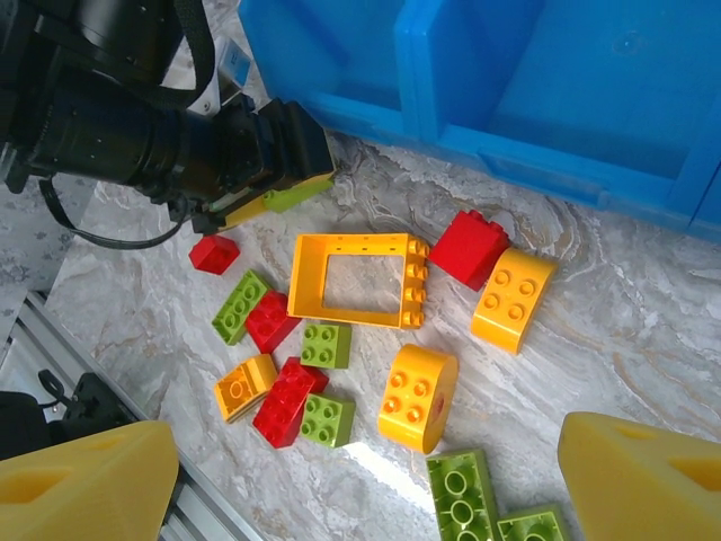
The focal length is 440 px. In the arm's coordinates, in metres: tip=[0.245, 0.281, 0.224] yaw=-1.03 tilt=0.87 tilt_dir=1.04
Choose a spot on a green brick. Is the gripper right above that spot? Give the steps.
Green brick: pixel (327, 425)
Spot straight below the gripper: (537, 413)
Error right in the picture: about -0.139 m
Error up in the picture: about -0.006 m
Picture right, in the arm's axes = (cos(yaw), sin(yaw)) = (cos(-1.03), sin(-1.03)) = (0.515, -0.857)
Picture up, in the arm's axes = (-sin(yaw), cos(yaw)) = (0.857, 0.515)
Move = error right * picture right + error up * picture up = -0.139 * (0.515, -0.857) + (-0.006) * (0.857, 0.515) = (-0.077, 0.116) m
New position = tip + move = (0.245, 0.281) + (-0.077, 0.116) = (0.168, 0.397) m
Distance to move = sqrt((-0.077)^2 + 0.116^2) = 0.139 m
Lined up (within 0.02 m)? 0.139 >= 0.02, so no
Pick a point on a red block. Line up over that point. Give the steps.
Red block: pixel (471, 245)
Spot straight below the gripper: (537, 413)
Error right in the picture: about -0.020 m
Error up in the picture: about 0.102 m
Picture right, in the arm's axes = (cos(yaw), sin(yaw)) = (cos(-1.03), sin(-1.03)) = (0.515, -0.857)
Picture up, in the arm's axes = (-sin(yaw), cos(yaw)) = (0.857, 0.515)
Move = error right * picture right + error up * picture up = -0.020 * (0.515, -0.857) + 0.102 * (0.857, 0.515) = (0.077, 0.070) m
New position = tip + move = (0.245, 0.281) + (0.077, 0.070) = (0.322, 0.351) m
Distance to move = sqrt(0.077^2 + 0.070^2) = 0.104 m
Already lined up (within 0.02 m)? 0.104 >= 0.02, so no
